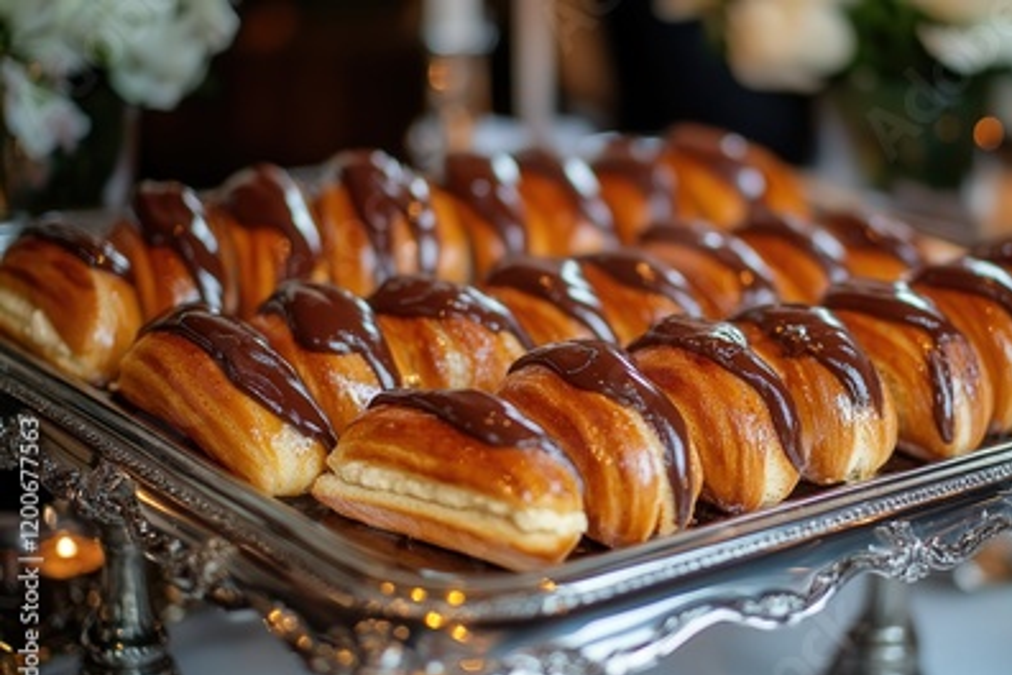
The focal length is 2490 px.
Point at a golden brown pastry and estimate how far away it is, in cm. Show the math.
Pixel: (458, 479)
Endpoints: (338, 443), (583, 512)
Apparent span = √((583 - 338)² + (512 - 443)²) = 255 px
Physical span ≈ 9.3 cm
Distance = focal length · physical span / apparent span = 2490 · 9.3 / 255 = 90.8 cm
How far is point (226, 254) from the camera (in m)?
1.175
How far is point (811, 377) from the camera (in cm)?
101.5
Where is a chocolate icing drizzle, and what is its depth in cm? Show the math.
Pixel: (251, 366)
Endpoints: (175, 310), (336, 438)
Apparent span = √((336 - 175)² + (438 - 310)²) = 206 px
Physical span ≈ 8.1 cm
Distance = focal length · physical span / apparent span = 2490 · 8.1 / 206 = 97.9 cm
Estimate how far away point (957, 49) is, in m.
1.412
